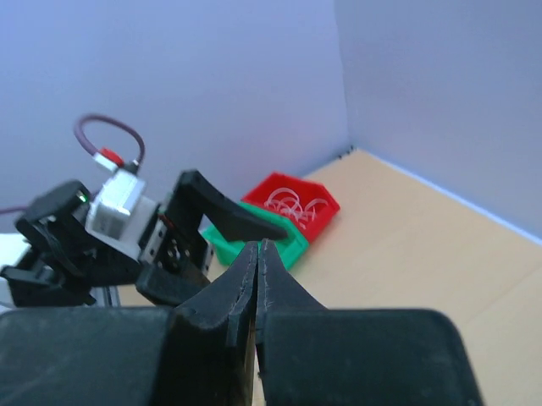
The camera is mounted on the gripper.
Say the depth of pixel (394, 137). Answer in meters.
0.804 m

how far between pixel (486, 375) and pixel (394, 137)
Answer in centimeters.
53.4 cm

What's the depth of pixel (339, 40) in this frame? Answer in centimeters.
79.5 cm

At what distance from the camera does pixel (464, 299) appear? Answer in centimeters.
52.4 cm

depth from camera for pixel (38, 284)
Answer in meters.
0.317 m

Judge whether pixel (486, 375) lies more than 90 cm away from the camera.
No

